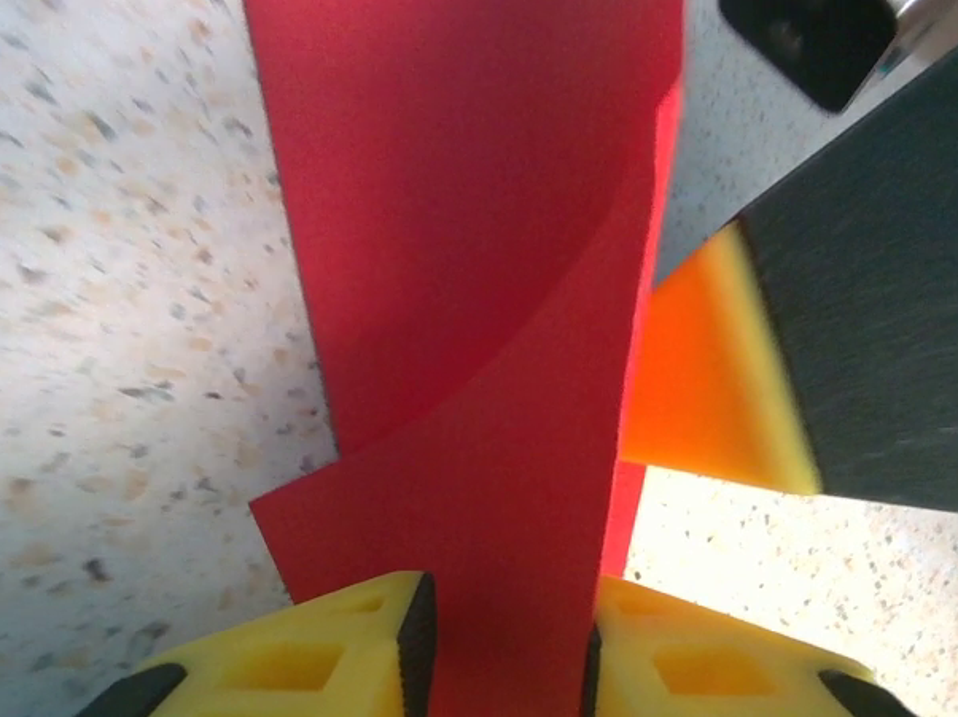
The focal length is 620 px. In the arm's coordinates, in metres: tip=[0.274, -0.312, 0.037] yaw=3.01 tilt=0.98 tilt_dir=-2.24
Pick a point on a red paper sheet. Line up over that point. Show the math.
Red paper sheet: pixel (471, 142)
Where the gripper would land: (500, 603)
Gap right in the picture ≈ 0.000 m
Gap up in the picture ≈ 0.091 m
Picture right, in the arm's axes = (cos(yaw), sin(yaw)) = (cos(3.01), sin(3.01)) = (-0.991, 0.131)
Picture up, in the arm's axes = (-sin(yaw), cos(yaw)) = (-0.131, -0.991)
Move = gap right * picture right + gap up * picture up = 0.000 * (-0.991, 0.131) + 0.091 * (-0.131, -0.991) = (-0.012, -0.090) m
Goal = tip + move = (0.274, -0.312) + (-0.012, -0.090) = (0.262, -0.402) m
Distance to move = sqrt((-0.012)^2 + (-0.090)^2) = 0.091 m
Lined up before the move (within 0.02 m)? 0.091 >= 0.02, so no
